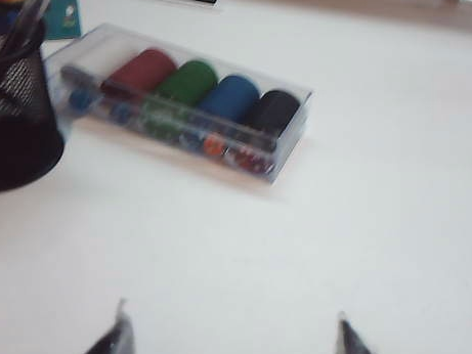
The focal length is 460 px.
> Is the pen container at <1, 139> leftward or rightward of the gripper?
left
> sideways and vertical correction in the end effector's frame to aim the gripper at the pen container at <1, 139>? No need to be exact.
left 175 millimetres, down 75 millimetres
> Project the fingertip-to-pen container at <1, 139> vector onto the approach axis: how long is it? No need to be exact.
198 millimetres
